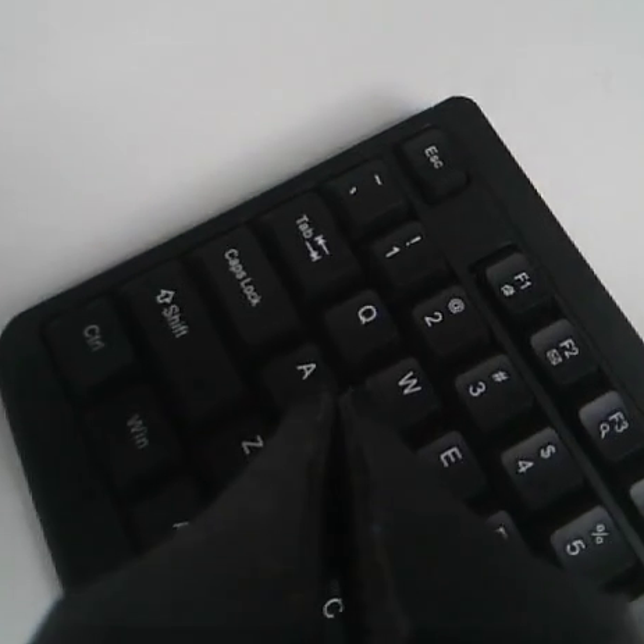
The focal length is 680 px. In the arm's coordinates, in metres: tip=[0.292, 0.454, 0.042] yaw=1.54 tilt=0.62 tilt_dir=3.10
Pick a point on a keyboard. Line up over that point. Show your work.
Keyboard: at (408, 273)
Going straight down, the gripper lands at: (325, 474)
Gap right in the picture ≈ 0.019 m
Gap up in the picture ≈ 0.047 m
Picture right, in the arm's axes = (cos(yaw), sin(yaw)) = (cos(1.54), sin(1.54)) = (0.031, 1.000)
Picture up, in the arm's axes = (-sin(yaw), cos(yaw)) = (-1.000, 0.031)
Move = gap right × picture right + gap up × picture up = 0.019 × (0.031, 1.000) + 0.047 × (-1.000, 0.031) = (-0.046, 0.020) m
Target = tip + move = (0.292, 0.454) + (-0.046, 0.020) = (0.246, 0.474) m
Distance to move = √((-0.046)² + 0.020²) = 0.050 m
Lined up to begin with (within 0.02 m)? 0.050 ≥ 0.02, so no
